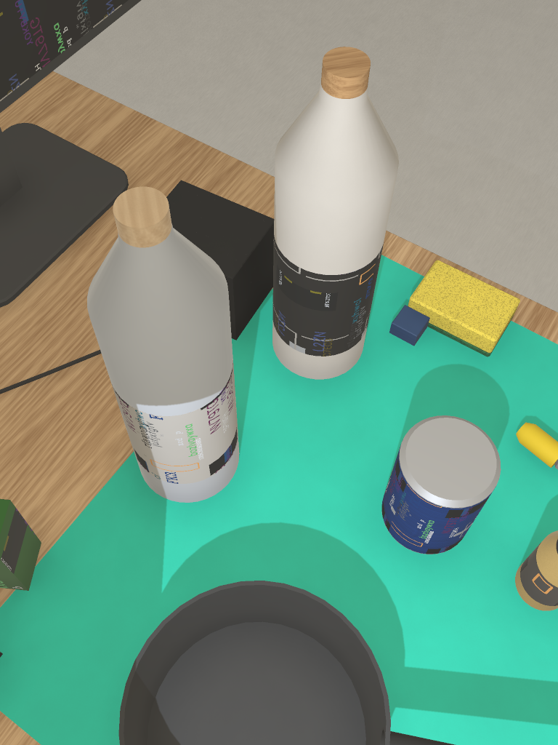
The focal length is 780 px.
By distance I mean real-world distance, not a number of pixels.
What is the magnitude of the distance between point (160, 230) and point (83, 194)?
451mm

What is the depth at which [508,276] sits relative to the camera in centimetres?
195.8

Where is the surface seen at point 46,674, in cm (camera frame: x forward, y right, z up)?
(58.9, -17.5, -22.8)

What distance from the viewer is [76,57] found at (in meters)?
2.376

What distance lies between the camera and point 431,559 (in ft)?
2.100

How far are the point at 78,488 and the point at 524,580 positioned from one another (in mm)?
374

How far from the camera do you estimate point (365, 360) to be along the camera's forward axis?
0.740m

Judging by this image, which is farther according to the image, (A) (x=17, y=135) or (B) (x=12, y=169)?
(A) (x=17, y=135)

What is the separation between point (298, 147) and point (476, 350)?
0.310 metres

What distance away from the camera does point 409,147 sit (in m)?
2.195

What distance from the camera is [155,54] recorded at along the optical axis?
239.1 cm

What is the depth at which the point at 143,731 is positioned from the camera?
1.803 feet

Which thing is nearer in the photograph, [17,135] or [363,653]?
[363,653]

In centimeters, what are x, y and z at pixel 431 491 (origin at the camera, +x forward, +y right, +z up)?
(55.3, 10.8, -8.4)

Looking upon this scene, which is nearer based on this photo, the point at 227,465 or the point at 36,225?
the point at 227,465

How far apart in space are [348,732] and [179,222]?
44.1cm

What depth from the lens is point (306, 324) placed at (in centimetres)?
65.6
